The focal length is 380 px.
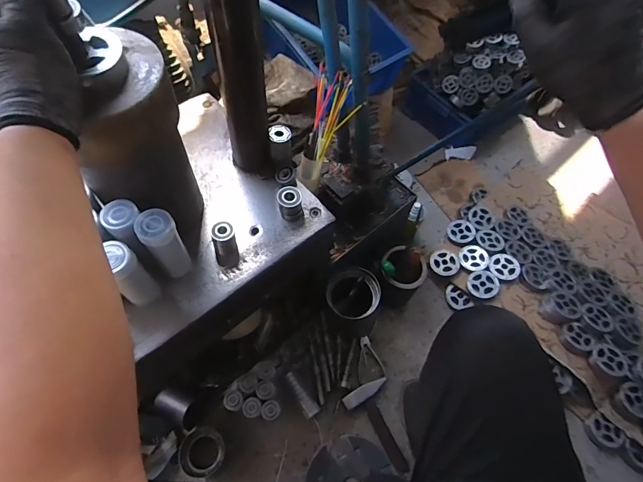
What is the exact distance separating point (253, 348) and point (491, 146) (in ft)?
3.499

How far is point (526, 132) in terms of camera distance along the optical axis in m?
1.386

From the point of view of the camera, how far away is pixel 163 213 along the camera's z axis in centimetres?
46.6

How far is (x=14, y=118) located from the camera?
28.3 centimetres

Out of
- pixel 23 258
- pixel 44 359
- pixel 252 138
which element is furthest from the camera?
pixel 252 138

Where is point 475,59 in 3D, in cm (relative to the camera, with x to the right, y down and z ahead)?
(45.9, -54.1, 113.1)

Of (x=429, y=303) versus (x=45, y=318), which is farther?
(x=429, y=303)

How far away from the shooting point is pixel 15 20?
11.09 inches

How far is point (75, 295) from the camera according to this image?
236mm

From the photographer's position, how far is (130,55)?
406 millimetres

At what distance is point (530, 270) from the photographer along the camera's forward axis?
3.316 feet

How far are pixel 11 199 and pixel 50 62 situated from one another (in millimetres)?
119

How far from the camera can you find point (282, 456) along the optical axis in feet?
2.736

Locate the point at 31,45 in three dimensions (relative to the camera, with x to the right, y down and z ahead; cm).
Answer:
(-22.0, -14.9, 28.8)

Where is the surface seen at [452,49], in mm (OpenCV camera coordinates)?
(401, -587, 1162)

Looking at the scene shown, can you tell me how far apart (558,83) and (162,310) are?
0.531 m

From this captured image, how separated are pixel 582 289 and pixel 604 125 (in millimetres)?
793

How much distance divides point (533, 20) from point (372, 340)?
77.9 cm

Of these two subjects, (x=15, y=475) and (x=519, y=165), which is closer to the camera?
(x=15, y=475)

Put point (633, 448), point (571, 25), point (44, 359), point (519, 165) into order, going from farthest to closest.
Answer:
point (519, 165) → point (633, 448) → point (571, 25) → point (44, 359)

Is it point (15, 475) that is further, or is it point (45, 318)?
point (45, 318)

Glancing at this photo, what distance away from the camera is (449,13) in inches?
53.98

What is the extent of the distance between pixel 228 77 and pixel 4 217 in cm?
33.6
